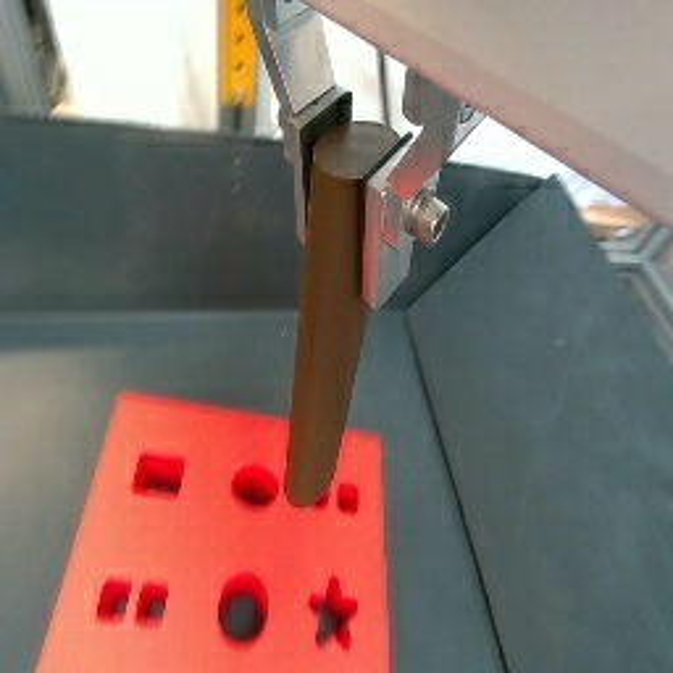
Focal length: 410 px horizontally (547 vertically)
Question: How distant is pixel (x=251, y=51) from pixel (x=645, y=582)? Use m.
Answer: 0.467

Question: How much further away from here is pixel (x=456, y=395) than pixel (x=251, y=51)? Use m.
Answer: 0.071

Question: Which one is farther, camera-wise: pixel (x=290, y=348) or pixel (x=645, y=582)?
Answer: pixel (x=290, y=348)

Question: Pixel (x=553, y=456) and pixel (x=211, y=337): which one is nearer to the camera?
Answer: pixel (x=553, y=456)

